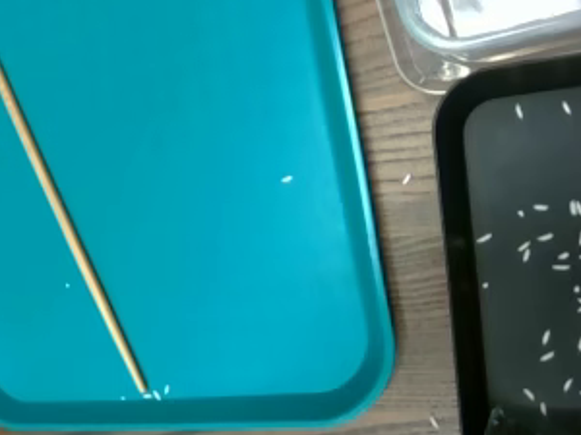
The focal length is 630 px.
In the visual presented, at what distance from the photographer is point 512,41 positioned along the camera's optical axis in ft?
0.973

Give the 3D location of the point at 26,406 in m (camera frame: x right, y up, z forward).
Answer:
(-0.180, -0.131, 0.408)

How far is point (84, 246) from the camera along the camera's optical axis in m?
0.382

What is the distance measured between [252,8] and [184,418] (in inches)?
9.27

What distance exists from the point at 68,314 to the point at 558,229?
0.281 meters

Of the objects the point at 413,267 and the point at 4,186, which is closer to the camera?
the point at 413,267

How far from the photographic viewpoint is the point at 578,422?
0.308 m

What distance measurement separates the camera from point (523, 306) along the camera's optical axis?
311 mm

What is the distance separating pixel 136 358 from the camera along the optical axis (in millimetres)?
378

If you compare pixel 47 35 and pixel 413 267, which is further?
pixel 47 35

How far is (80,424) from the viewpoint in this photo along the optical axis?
1.262 ft

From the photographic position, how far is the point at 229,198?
35.0 cm

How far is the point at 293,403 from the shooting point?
0.350 m

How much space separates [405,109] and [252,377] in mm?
167

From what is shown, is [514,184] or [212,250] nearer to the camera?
[514,184]

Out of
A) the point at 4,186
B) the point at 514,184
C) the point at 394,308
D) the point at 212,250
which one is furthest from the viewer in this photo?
the point at 4,186

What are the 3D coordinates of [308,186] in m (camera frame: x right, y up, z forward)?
(0.008, 0.016, 0.336)

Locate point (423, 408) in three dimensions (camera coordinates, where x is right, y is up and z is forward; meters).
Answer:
(0.064, -0.096, 0.332)

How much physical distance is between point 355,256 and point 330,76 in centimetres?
9.3

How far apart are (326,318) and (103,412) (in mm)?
159

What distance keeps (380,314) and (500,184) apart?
0.274 feet

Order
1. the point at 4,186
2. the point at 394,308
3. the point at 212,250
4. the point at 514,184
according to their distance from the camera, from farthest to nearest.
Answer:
the point at 4,186, the point at 212,250, the point at 394,308, the point at 514,184

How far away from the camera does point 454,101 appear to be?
1.018 feet
